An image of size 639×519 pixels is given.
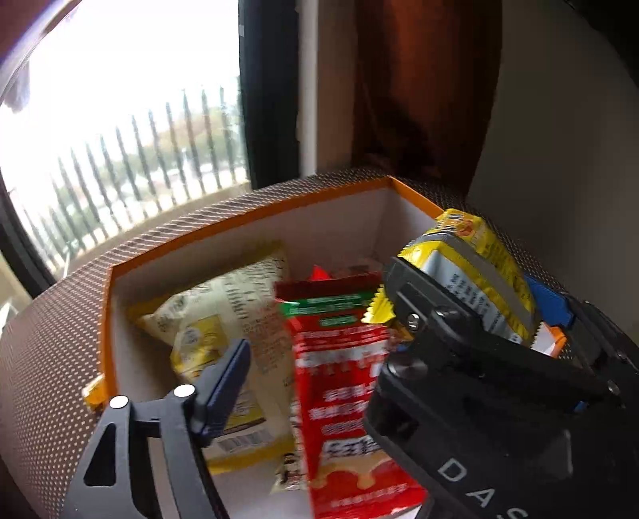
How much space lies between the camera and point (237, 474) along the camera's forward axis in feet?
0.552

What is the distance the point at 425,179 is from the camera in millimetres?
504

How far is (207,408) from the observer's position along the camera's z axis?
0.060m

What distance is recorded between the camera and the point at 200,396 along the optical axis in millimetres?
64

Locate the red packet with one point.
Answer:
(348, 383)

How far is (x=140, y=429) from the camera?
0.053 meters

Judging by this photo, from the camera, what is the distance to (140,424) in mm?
53

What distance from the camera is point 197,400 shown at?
2.45 inches

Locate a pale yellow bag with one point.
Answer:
(224, 319)

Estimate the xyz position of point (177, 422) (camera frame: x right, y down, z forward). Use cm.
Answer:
(-4.0, 3.8, 5.1)

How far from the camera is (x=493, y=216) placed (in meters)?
0.494
